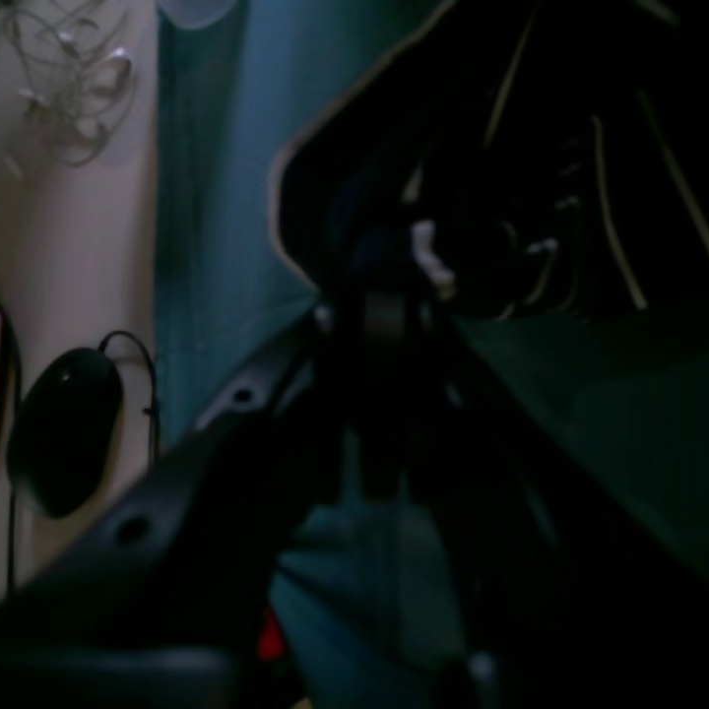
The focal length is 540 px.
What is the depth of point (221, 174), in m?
0.327
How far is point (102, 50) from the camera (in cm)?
41.6
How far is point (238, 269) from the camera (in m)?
0.307
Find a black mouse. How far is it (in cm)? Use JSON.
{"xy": [65, 417], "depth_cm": 32.5}
